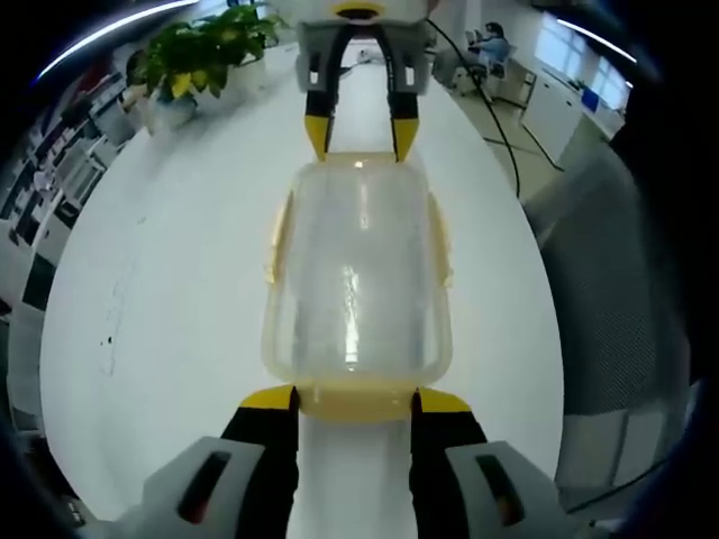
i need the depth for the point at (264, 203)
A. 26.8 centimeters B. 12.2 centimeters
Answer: A
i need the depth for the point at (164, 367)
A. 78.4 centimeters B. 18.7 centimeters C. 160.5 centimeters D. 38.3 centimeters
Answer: B
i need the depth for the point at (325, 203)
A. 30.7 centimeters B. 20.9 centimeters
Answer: B
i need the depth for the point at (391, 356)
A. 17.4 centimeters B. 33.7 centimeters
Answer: A
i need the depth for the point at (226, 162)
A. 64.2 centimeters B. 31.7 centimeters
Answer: B
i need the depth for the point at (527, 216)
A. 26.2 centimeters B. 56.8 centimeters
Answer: A
